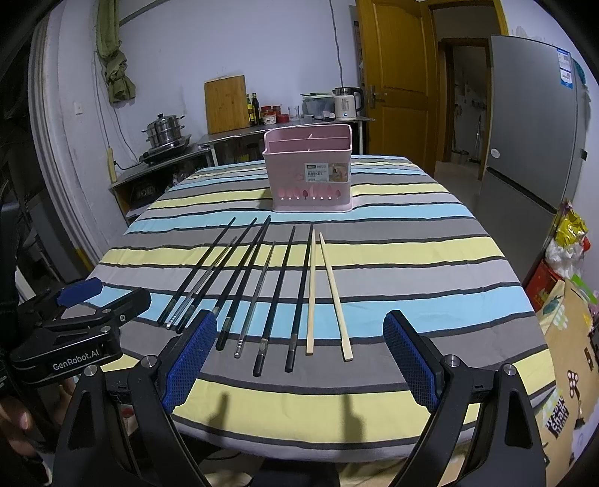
Q1. What's the depth to the pink basket at [311, 176]? In centimeters, please.
A1. approximately 36.4 centimetres

Q2. What's the depth to the counter at [431, 270]? In centimeters, please.
A2. approximately 25.7 centimetres

Q3. What's the depth to the spot at [303, 317]? In centimeters, please.
A3. approximately 23.3 centimetres

